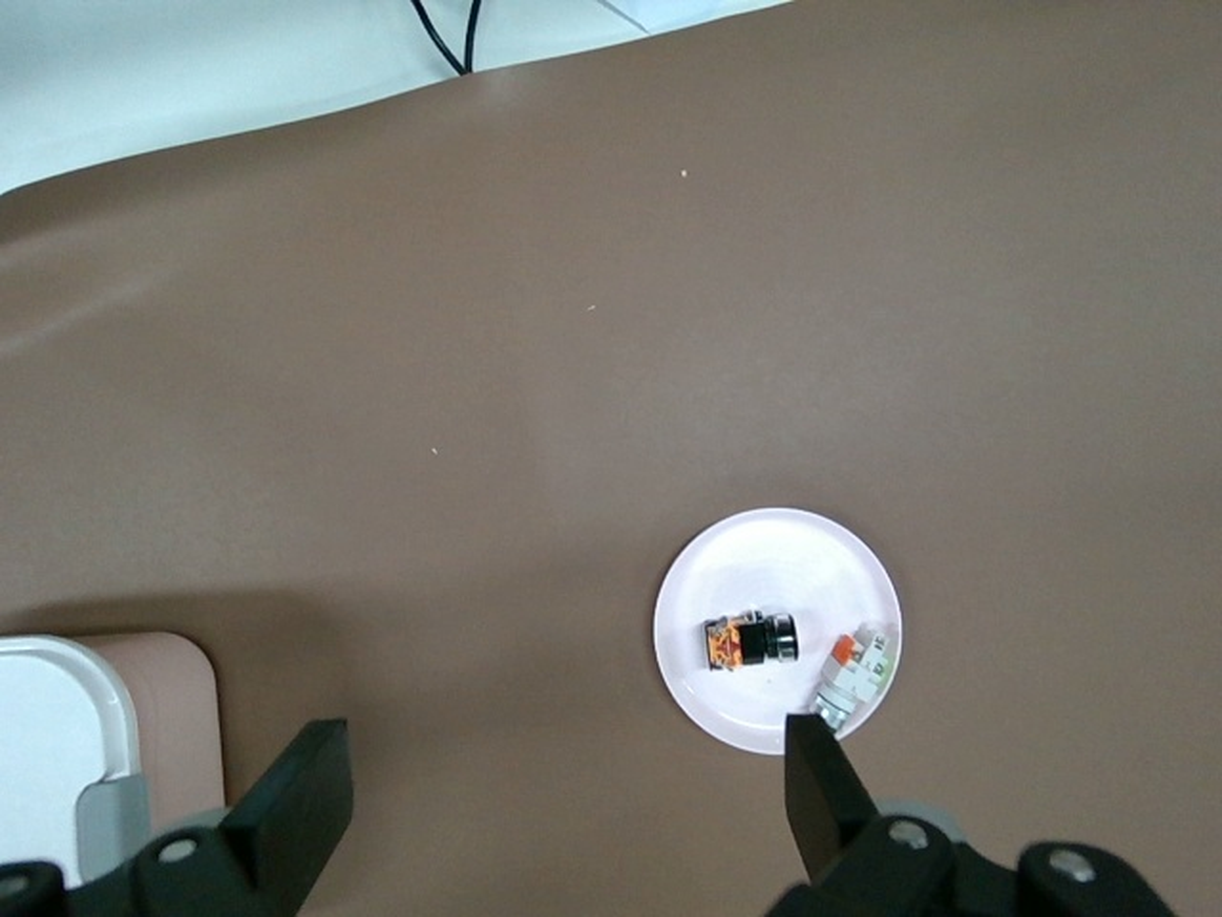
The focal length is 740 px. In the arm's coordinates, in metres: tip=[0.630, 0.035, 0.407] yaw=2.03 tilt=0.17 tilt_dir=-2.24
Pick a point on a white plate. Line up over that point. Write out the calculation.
White plate: pixel (787, 562)
Spot straight below the gripper: (636, 556)
Error right in the image ≈ 0.115 m
Error up in the image ≈ -0.006 m
Image right, in the arm's axes = (cos(yaw), sin(yaw)) = (cos(2.03), sin(2.03)) = (-0.443, 0.896)
Image up, in the arm's axes = (-sin(yaw), cos(yaw)) = (-0.896, -0.443)
Move = error right × image right + error up × image up = 0.115 × (-0.443, 0.896) + (-0.006) × (-0.896, -0.443) = (-0.046, 0.106) m
Goal = tip + move = (0.630, 0.035) + (-0.046, 0.106) = (0.584, 0.141) m
Distance to move = √((-0.046)² + 0.106²) = 0.116 m
Already lined up (within 0.02 m)? 0.116 ≥ 0.02, so no
